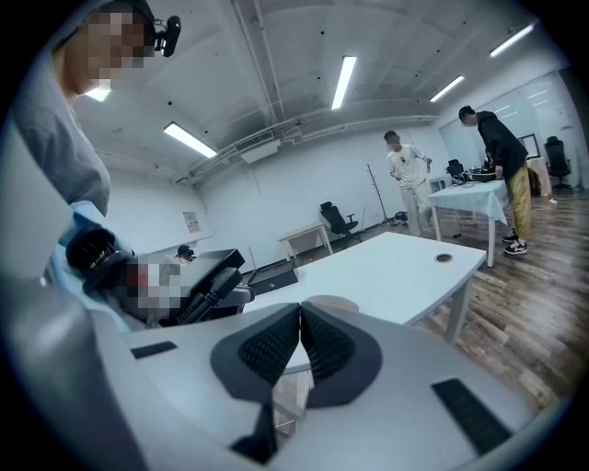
Query: Identify the one closer to the camera: the case at x=337, y=303 or the spot at pixel x=243, y=210.
Result: The case at x=337, y=303
Query: How far from the camera would you say the spot at pixel x=332, y=299 is?
Result: Around 0.31 metres
Query: From this vantage point, how far off is the spot at pixel x=191, y=174?
Result: Around 2.49 metres
Query: What is the depth value of the spot at pixel x=269, y=195?
Result: Around 3.36 metres
Query: Next: the spot at pixel x=353, y=291 or the spot at pixel x=385, y=145, which is closer to the camera?
Result: The spot at pixel x=353, y=291
Query: i need the depth for the spot at pixel x=257, y=161
Result: Around 3.26 metres
Query: Estimate the true distance between the case at x=337, y=303 and the spot at pixel x=257, y=161.
Result: Around 3.75 metres
